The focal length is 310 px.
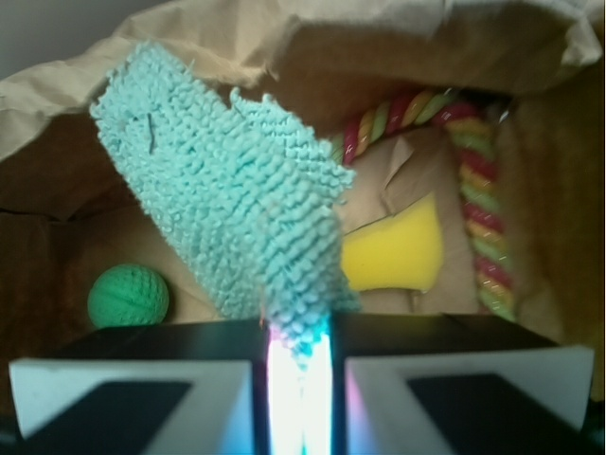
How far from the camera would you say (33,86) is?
0.261 feet

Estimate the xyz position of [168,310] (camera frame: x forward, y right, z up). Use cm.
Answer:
(19.1, -7.4, -4.8)

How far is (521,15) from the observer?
78 millimetres

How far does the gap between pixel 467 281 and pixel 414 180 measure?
0.226ft

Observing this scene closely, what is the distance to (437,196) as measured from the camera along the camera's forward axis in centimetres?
18.8

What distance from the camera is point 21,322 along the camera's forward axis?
6.11 inches

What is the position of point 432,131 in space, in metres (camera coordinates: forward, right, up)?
(0.185, 0.087, 0.061)

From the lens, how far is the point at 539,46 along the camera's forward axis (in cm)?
8.9

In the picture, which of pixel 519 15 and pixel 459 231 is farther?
pixel 459 231

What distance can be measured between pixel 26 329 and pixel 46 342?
0.67 inches

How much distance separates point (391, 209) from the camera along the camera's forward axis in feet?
0.617

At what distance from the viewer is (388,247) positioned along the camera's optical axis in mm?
166

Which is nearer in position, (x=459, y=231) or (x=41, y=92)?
(x=41, y=92)

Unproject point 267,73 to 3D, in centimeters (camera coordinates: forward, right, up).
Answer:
(10.2, -0.7, 5.3)

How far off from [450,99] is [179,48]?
144 millimetres

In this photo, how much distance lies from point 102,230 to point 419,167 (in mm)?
201

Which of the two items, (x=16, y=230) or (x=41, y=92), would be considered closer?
(x=41, y=92)

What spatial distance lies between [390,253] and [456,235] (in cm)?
5.4

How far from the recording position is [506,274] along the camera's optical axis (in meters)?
0.176

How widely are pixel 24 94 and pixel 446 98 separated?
18.6 centimetres

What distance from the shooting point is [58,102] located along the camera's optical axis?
8.1cm
